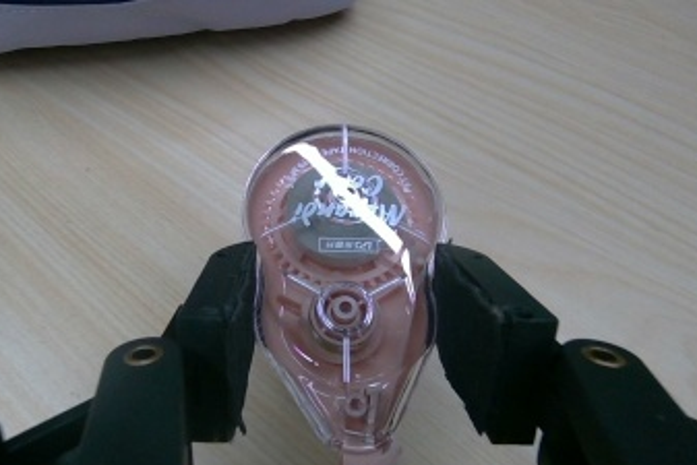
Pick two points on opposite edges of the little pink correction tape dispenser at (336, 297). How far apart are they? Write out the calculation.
Real span: about 6.4 cm
Edges: (324, 440), (352, 127)
Span in the image = sqrt((352 - 324)^2 + (440 - 127)^2) = 314 px
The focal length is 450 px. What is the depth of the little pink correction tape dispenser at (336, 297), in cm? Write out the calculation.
Depth = focal length * real span / span in the image = 450 * 6.4 / 314 = 9.2 cm
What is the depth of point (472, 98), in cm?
21.6
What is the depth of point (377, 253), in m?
0.087
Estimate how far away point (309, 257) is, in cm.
8.7
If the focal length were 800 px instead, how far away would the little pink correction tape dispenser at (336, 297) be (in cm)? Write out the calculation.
Depth = focal length * real span / span in the image = 800 * 6.4 / 314 = 16.3 cm
